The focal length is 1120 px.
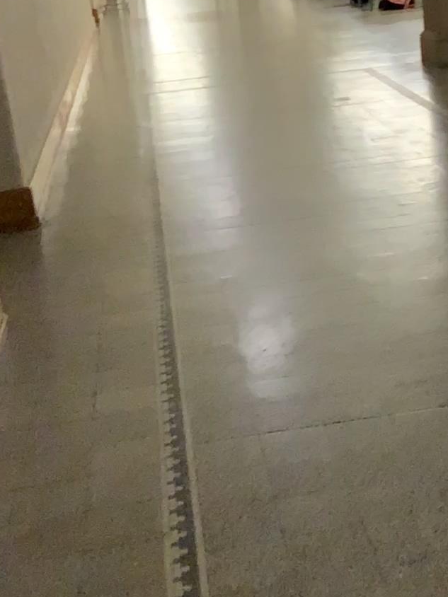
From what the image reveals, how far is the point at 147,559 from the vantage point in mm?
2804

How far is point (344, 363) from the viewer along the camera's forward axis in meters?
3.79

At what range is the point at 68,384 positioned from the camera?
12.8 ft

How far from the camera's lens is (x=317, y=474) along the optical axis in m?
3.08

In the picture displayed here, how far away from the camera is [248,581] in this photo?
2.64m
